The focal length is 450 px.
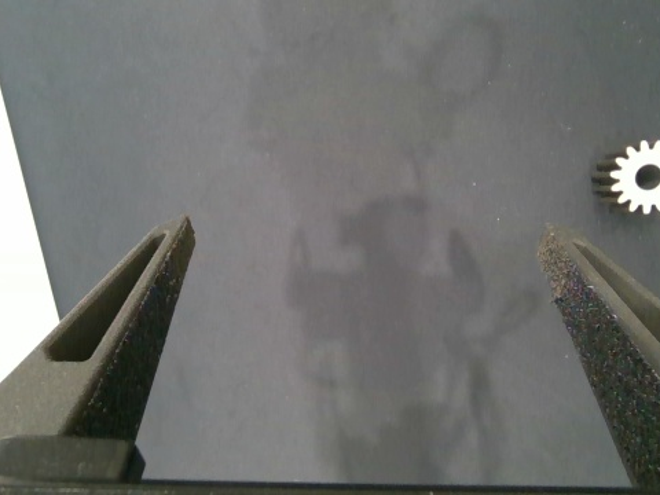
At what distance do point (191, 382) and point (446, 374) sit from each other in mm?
189

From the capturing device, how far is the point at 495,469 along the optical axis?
0.319m

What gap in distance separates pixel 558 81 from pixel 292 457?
1.055 ft

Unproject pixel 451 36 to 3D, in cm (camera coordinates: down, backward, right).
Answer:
(-13.7, -28.8, 7.9)

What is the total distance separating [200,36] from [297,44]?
6.8cm

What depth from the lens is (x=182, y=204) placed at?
32.0 cm

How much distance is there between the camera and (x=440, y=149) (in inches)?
11.70

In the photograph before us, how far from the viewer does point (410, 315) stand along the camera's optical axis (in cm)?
31.3

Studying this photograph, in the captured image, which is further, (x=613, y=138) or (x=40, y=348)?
(x=613, y=138)

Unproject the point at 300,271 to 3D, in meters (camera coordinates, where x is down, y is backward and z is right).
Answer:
(0.017, -0.318, -0.021)

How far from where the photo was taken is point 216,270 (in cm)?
32.5

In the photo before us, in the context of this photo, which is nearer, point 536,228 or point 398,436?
point 536,228

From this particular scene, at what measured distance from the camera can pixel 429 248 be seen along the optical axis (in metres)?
0.306

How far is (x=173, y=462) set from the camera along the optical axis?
0.348 m

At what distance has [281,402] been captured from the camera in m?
0.332

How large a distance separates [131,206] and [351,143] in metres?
0.166

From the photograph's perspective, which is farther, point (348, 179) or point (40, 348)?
point (348, 179)

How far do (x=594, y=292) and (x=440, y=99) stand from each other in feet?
0.734

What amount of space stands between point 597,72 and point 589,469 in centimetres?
26.9

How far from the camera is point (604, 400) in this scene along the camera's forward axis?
0.095m

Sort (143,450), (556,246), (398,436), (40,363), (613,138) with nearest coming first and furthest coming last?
(40,363) < (556,246) < (613,138) < (398,436) < (143,450)

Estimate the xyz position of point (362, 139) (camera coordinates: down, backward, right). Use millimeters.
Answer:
(-73, -302, 22)

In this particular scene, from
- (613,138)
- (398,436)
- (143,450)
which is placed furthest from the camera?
(143,450)
